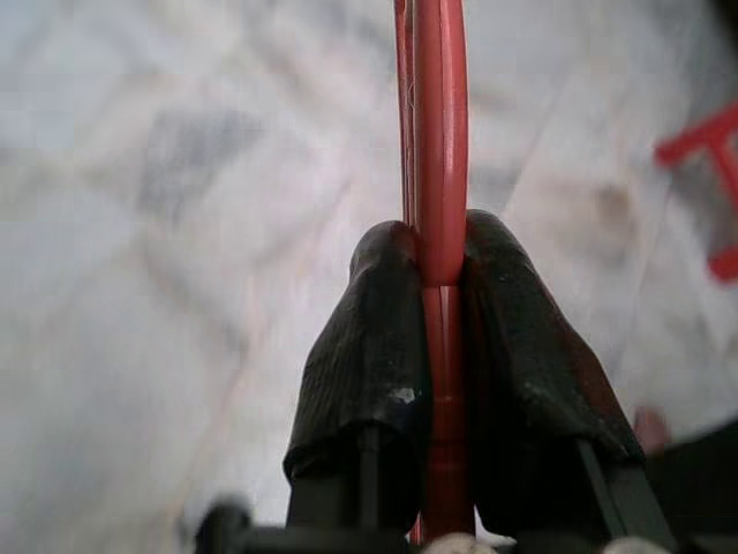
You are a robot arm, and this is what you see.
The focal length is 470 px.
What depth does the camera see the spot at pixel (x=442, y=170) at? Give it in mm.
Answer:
approx. 72 millimeters
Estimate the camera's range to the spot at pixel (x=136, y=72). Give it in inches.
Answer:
approx. 31.5 inches
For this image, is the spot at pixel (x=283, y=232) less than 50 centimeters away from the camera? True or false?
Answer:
false
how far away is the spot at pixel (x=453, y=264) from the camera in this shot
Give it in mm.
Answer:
approx. 74 millimeters
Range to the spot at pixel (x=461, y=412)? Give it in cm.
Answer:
approx. 6.6 centimeters
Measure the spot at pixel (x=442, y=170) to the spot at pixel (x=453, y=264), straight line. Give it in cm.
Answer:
approx. 1.5 centimeters
